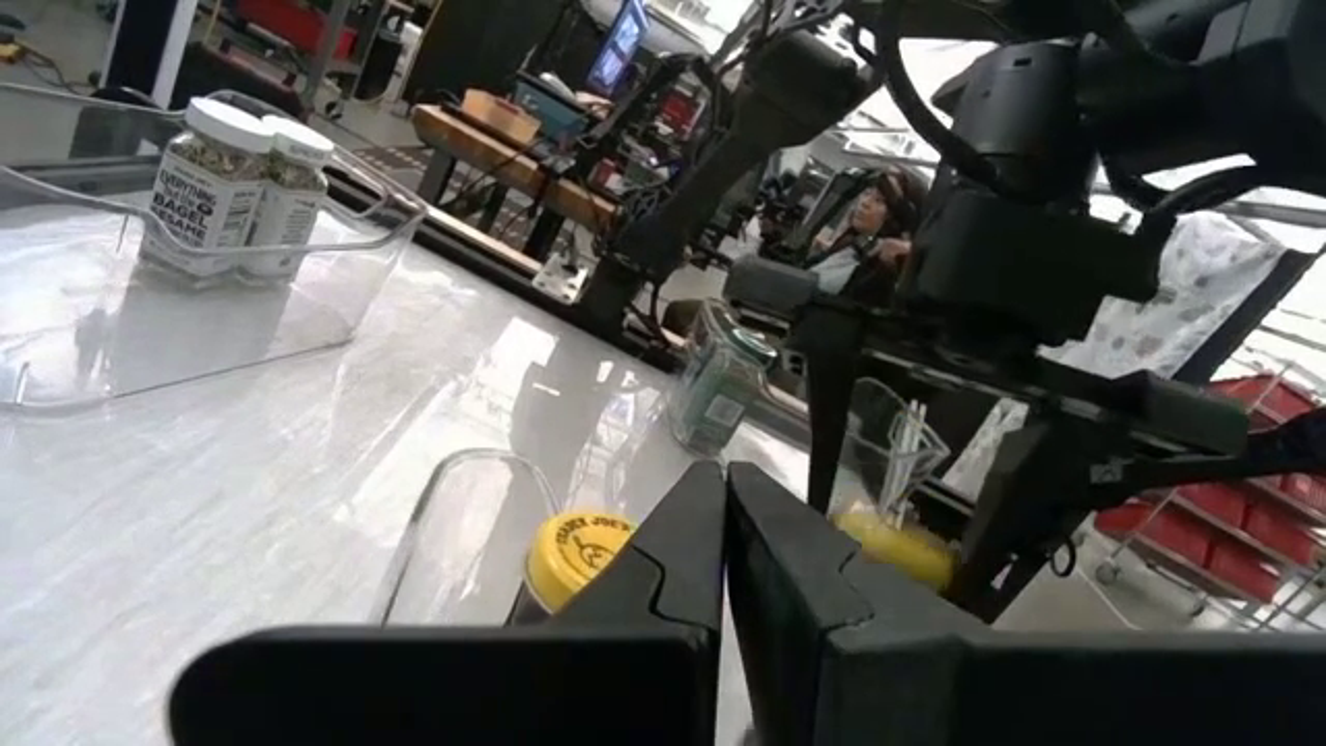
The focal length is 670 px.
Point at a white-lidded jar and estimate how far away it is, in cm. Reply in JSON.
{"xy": [210, 175], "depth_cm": 40.2}
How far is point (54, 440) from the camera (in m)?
0.283
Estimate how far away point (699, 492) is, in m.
0.091
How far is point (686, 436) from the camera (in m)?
0.631
